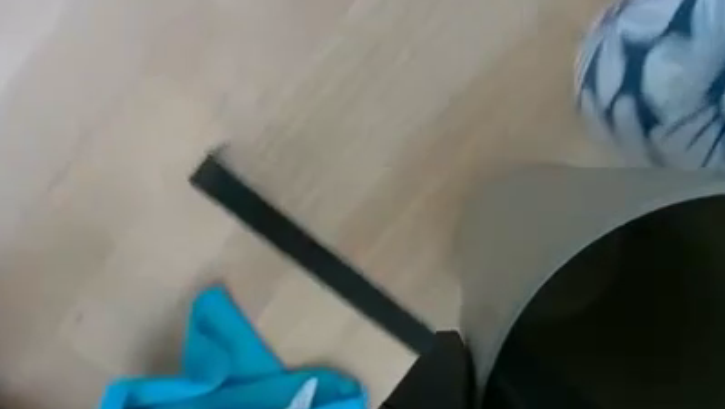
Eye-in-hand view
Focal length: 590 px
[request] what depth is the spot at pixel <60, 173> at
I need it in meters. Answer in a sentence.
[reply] The spot at pixel <60, 173> is at a depth of 0.347 m.
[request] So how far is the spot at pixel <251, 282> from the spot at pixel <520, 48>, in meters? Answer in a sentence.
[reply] distance from the spot at pixel <251, 282> to the spot at pixel <520, 48> is roughly 0.223 m
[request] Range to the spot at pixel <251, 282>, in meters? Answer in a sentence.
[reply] The z-distance from the camera to the spot at pixel <251, 282> is 0.370 m.
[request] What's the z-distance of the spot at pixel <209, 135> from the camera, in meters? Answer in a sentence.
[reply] The distance between the camera and the spot at pixel <209, 135> comes out to 0.354 m.
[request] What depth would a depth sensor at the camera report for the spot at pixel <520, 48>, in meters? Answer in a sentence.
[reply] From where the picture was taken, the spot at pixel <520, 48> is about 0.225 m away.
